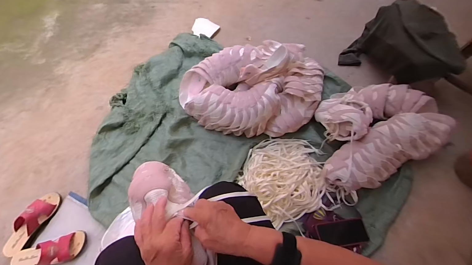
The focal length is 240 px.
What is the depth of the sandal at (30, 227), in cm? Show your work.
Opposite edges: (56, 192), (2, 252)
True size ≈ 28.8 cm
Size in pixels = √((56 - 2)² + (252 - 192)²) = 81 px
Depth = focal length · true size / size in pixels = 240 · 28.8 / 81 = 85.3 cm
